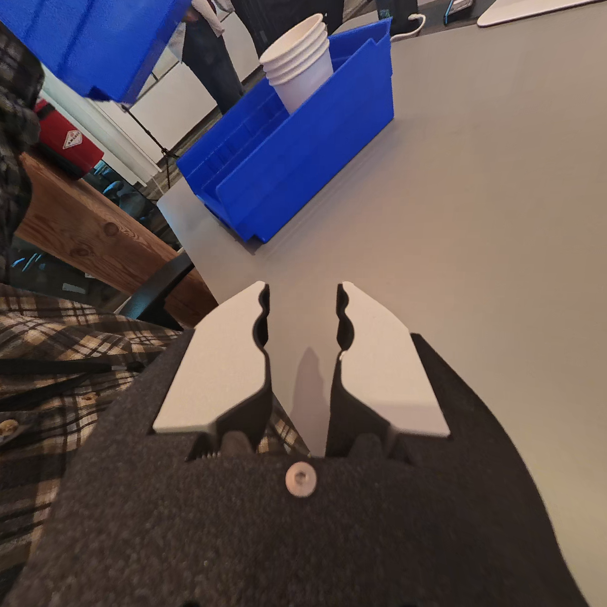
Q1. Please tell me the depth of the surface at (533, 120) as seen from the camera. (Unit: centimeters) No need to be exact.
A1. Around 25 cm

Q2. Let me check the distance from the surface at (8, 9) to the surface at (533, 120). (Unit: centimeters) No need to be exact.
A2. Around 50 cm

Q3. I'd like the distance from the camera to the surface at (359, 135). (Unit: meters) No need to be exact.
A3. Around 0.35 m

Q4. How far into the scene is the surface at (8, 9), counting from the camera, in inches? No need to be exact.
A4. Around 9 in

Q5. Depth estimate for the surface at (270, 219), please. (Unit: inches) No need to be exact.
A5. Around 13 in

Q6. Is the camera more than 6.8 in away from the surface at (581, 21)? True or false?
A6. True

